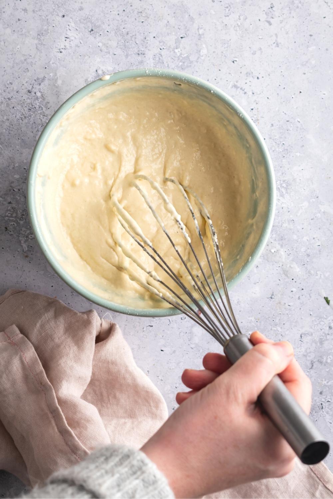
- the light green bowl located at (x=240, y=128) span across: 20.7 cm
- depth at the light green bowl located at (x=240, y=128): 61.4 cm
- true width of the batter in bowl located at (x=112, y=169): 19.8 cm
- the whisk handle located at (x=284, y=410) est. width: 2.1 cm
